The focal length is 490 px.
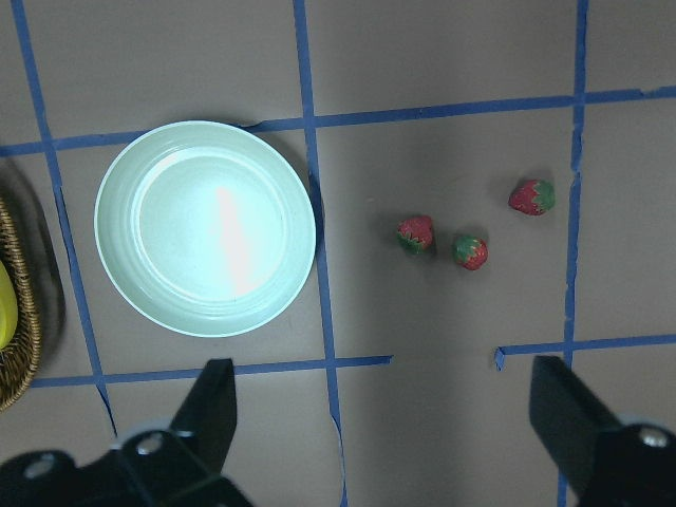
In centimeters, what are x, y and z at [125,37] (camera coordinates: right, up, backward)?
(-19.2, 18.6, -42.6)

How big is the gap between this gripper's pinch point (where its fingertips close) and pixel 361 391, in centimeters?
36.4

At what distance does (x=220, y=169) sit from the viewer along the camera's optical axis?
1.463ft

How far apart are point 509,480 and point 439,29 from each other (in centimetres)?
46.2

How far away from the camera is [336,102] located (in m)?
0.439

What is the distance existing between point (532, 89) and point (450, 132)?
0.080 m

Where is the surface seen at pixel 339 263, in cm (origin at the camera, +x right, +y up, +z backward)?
(-0.7, -1.1, -47.5)

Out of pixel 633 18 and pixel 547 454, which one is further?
pixel 547 454

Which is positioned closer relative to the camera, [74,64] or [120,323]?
[74,64]

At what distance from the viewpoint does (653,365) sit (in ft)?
1.636

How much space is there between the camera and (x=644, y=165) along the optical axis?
45.1 cm

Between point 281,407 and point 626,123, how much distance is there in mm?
429

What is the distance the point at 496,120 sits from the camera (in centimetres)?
44.2

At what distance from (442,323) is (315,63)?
0.890 feet

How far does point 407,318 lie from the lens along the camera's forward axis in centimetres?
48.8

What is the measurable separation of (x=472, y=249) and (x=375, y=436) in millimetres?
228

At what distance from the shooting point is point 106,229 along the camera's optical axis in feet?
1.470

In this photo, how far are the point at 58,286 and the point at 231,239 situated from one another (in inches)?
7.15

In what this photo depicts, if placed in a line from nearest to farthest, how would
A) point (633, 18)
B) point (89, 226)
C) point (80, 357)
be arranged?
point (633, 18) → point (89, 226) → point (80, 357)

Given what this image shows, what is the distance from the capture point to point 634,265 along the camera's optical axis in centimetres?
47.4

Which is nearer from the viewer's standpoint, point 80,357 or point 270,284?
point 270,284

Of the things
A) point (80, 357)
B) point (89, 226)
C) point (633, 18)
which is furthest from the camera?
point (80, 357)

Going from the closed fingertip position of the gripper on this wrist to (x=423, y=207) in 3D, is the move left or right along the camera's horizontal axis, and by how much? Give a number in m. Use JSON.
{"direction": "right", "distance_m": 0.060}

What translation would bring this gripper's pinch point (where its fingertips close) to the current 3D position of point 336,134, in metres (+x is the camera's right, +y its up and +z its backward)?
(-0.021, 0.144, -0.286)

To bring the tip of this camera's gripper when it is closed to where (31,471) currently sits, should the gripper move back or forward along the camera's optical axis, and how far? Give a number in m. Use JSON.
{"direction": "back", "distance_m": 0.069}

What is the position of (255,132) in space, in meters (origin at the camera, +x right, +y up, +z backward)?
(-0.083, 0.107, -0.445)

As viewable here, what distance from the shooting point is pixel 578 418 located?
4.53 inches
